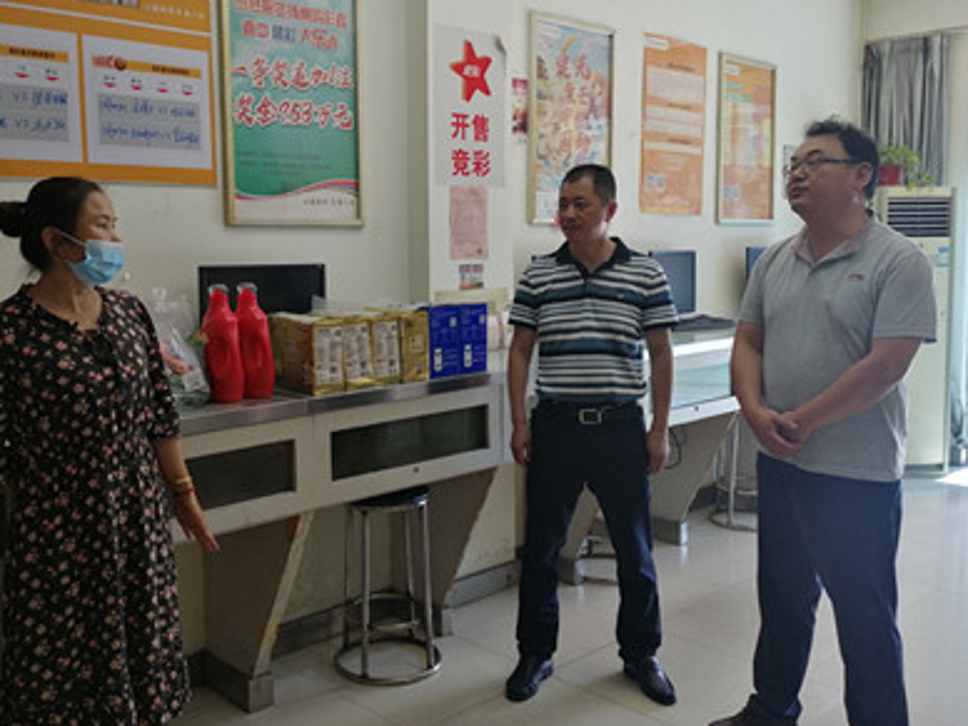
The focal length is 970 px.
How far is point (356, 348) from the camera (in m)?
2.964
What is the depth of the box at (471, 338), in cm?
331.7
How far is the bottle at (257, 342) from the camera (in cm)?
282.9
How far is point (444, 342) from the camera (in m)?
3.164
